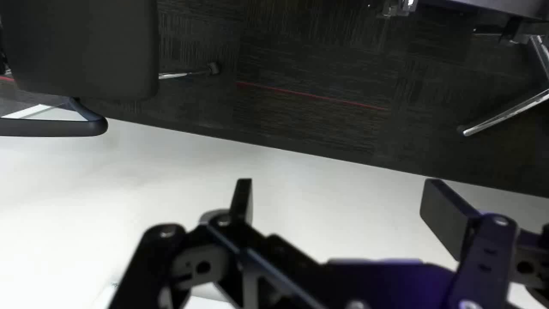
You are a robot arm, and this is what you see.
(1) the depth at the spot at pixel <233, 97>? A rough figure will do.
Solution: 1.3 m.
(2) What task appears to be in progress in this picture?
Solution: No specific task can be determined from this picture.
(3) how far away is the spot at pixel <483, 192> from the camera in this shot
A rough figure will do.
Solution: Its depth is about 1.2 m.
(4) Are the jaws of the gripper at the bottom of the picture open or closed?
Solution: The jaws of the gripper are open.
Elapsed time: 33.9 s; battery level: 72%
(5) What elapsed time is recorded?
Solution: The recorded elapsed time is 33.9 s.
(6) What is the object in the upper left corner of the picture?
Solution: It is part of a dark chair with an armrest.
